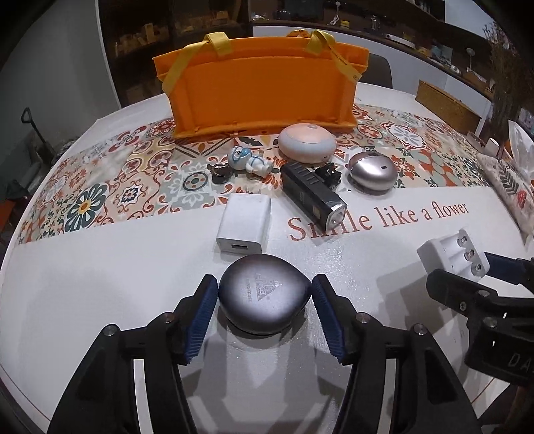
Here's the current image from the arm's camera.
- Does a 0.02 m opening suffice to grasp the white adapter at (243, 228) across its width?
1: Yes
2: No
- 2
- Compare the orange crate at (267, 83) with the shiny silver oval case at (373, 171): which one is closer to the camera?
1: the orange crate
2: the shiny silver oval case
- 2
